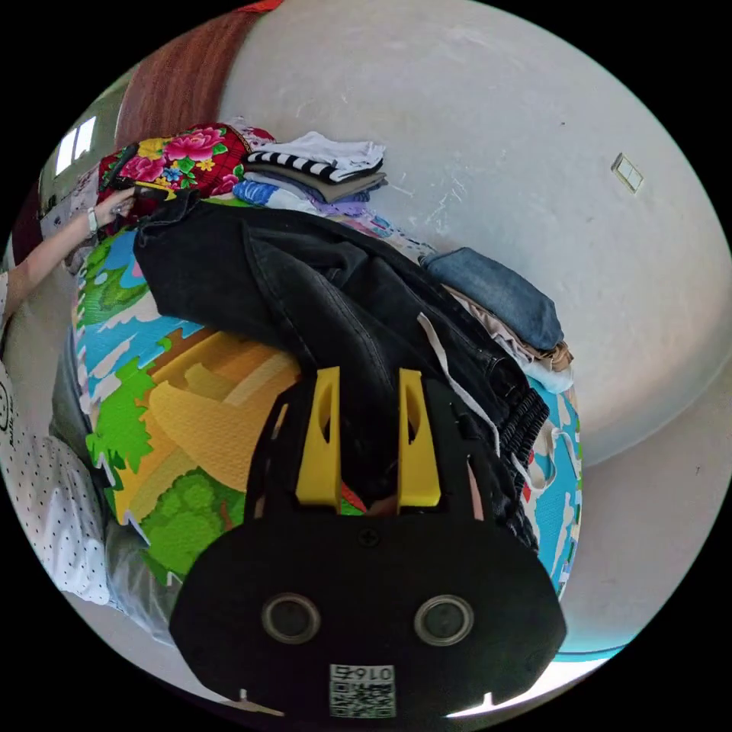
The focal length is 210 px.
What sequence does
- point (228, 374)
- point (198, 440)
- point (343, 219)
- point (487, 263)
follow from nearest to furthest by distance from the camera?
point (198, 440) < point (228, 374) < point (487, 263) < point (343, 219)

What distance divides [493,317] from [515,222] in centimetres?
61.2

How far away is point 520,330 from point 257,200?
1.18 metres

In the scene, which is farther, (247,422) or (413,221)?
(413,221)

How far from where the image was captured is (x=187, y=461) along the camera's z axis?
21.9 cm

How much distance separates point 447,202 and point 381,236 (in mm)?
383

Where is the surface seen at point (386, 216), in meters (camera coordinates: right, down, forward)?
(0.122, -0.853, 0.996)

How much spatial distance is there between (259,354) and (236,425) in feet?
0.42

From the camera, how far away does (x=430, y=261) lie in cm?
63.1

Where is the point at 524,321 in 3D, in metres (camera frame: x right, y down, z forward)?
(0.499, -0.156, 0.550)

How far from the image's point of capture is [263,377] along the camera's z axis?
321 mm

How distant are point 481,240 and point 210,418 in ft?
3.98

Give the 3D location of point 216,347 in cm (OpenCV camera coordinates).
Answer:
(-25.8, -4.2, 32.1)

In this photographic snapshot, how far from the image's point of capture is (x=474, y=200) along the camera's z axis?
0.73 meters

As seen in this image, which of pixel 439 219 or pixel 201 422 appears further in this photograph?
pixel 439 219

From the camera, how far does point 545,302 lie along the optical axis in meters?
0.65

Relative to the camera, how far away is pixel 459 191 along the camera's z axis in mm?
738

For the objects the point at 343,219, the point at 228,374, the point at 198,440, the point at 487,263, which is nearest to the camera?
the point at 198,440

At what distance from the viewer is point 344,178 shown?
25.06 inches

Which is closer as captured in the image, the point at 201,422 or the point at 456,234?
the point at 201,422

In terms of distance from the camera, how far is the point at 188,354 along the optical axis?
29.6cm

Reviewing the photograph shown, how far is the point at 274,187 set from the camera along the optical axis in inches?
27.00

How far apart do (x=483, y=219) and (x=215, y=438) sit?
1236 mm
